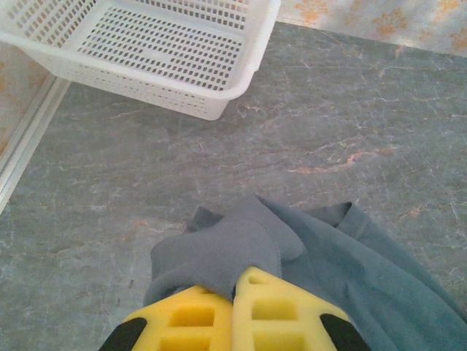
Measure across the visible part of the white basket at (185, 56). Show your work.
Actual size ≈ 30.9 cm
Edges: (36, 59), (260, 59)
Size in pixels = 260 − 36 = 224 px
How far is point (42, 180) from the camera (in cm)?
38.0
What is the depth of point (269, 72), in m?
0.490
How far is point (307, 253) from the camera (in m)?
0.361
